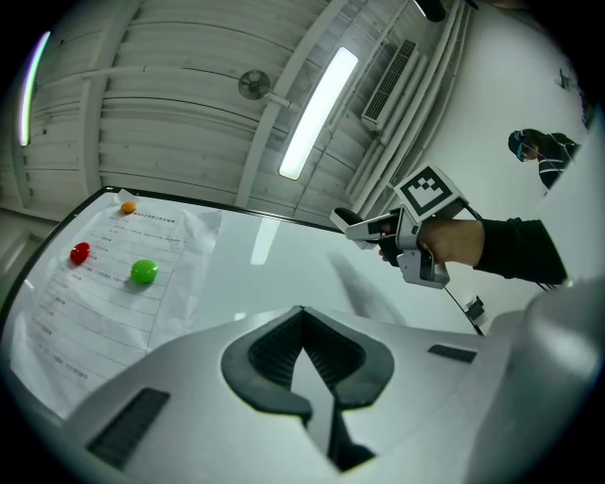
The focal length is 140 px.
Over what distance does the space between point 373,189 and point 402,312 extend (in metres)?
1.630

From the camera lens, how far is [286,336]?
0.273ft

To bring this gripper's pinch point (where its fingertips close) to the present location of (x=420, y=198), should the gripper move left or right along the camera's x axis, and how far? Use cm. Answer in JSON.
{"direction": "right", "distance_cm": 14.4}

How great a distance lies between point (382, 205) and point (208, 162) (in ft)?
6.745

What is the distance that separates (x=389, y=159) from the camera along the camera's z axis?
1299mm

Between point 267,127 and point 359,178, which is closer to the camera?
point 267,127

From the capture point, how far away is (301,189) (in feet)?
5.214

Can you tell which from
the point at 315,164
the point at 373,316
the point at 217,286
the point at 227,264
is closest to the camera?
the point at 217,286

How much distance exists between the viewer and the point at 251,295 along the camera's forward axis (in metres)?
0.152

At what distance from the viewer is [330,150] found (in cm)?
138.8

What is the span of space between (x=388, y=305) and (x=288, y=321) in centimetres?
24.5

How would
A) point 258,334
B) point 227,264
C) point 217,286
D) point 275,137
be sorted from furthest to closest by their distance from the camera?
point 275,137 > point 227,264 > point 217,286 > point 258,334

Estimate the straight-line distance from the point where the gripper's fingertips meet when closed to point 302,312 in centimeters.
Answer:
1.4

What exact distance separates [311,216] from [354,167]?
0.846 meters

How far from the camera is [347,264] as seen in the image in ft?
0.980

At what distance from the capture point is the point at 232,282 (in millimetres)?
153

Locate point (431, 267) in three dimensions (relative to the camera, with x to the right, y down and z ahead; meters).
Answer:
(0.180, 0.037, 0.158)

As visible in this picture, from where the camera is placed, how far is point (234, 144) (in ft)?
3.477

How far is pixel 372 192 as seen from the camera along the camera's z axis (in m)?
1.554

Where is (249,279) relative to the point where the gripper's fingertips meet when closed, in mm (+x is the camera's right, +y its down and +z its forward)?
(-74, -5, 58)

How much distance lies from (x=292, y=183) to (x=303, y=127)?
0.656 meters

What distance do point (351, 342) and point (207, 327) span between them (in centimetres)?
12.1

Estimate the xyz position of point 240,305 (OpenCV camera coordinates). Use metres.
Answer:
(-0.065, 0.069, 0.136)

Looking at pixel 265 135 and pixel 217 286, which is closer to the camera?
pixel 217 286

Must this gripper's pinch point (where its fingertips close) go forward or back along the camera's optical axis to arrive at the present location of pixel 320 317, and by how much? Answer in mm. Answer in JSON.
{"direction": "back", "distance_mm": 21}

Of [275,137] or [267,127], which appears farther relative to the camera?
[275,137]

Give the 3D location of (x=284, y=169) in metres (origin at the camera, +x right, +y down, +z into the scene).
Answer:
(-0.150, -0.575, 1.082)
